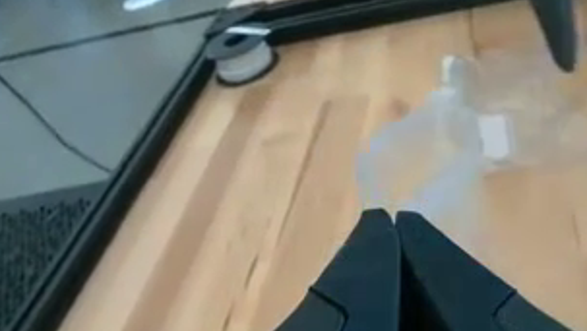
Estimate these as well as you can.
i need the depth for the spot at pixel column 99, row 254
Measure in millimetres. roughly 477 millimetres
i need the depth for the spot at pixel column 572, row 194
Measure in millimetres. roughly 361 millimetres
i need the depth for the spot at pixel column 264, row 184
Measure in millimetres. roughly 477 millimetres
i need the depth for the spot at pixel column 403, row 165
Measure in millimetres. roughly 435 millimetres
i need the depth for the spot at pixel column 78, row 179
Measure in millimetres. roughly 2185 millimetres
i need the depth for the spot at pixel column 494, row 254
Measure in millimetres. roughly 347 millimetres
